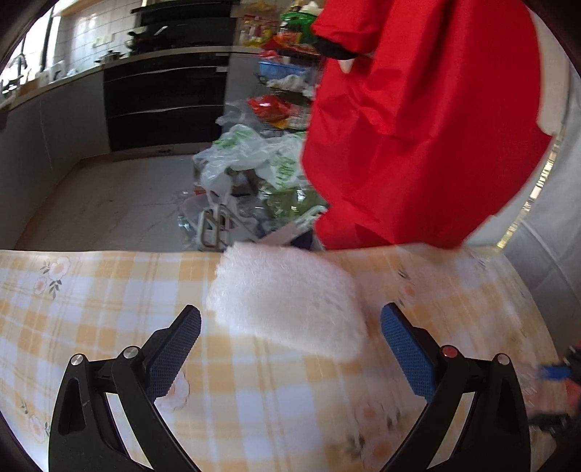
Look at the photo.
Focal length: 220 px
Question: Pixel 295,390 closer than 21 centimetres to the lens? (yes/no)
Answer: Yes

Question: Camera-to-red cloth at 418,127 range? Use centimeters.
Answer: 15.7 centimetres

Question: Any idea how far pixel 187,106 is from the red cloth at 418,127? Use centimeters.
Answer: 150.9 centimetres

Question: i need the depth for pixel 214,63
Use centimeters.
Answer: 100.7 centimetres

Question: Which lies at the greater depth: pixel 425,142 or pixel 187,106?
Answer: Pixel 187,106

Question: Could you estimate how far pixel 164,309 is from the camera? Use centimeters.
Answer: 16.7 centimetres

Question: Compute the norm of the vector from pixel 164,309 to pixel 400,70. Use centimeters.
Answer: 28.3 centimetres

